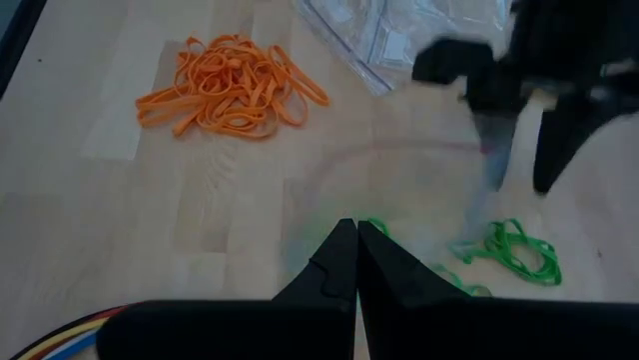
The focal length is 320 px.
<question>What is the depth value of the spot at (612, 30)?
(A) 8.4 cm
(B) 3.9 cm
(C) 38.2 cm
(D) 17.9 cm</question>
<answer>(D) 17.9 cm</answer>
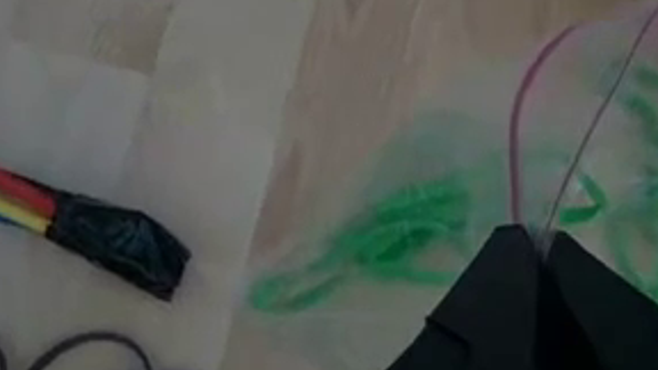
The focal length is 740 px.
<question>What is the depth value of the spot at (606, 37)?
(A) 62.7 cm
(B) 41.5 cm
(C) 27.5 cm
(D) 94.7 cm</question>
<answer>(C) 27.5 cm</answer>
